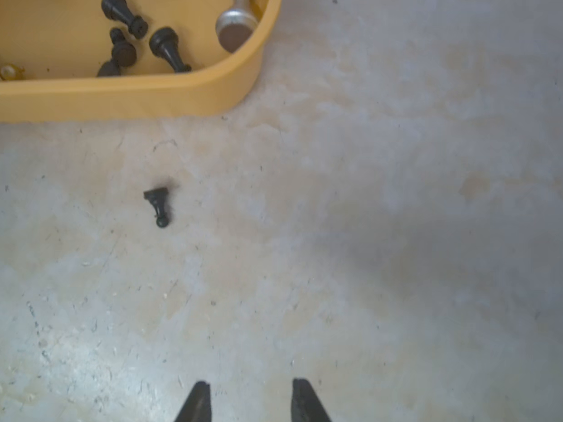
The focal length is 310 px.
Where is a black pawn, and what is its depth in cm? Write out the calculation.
Pixel: (157, 206)
Edges: (155, 188), (157, 225)
Apparent span = √((157 - 155)² + (225 - 188)²) = 37 px
Real span ≈ 2.2 cm
Depth = focal length · real span / apparent span = 310 · 2.2 / 37 = 18.4 cm
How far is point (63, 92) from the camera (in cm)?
14.4
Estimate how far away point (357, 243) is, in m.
0.196
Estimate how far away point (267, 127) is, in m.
0.204
